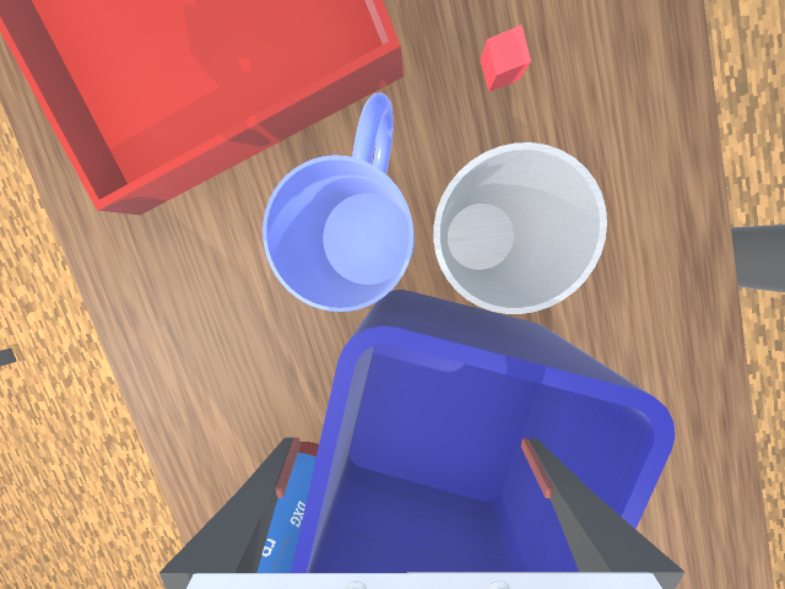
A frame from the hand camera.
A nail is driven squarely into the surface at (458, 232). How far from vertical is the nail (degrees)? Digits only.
0
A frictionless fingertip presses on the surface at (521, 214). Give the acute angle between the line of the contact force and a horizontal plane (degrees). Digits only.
8
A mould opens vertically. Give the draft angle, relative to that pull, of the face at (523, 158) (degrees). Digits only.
8
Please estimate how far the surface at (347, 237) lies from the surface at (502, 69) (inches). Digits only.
5.7
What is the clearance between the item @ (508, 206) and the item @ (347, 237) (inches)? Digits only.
0.4
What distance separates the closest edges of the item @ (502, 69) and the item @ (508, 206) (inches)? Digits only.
2.7
